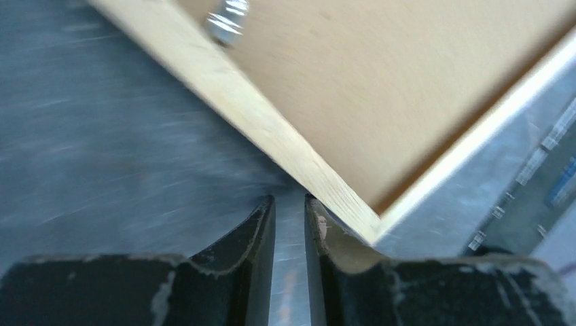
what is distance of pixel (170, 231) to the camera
13.9 centimetres.
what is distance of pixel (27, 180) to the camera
10.6 centimetres.
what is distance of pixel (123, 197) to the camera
12.3 centimetres.
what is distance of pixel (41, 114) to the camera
9.9 centimetres.
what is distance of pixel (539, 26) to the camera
15.3 centimetres.
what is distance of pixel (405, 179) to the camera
16.7 centimetres.
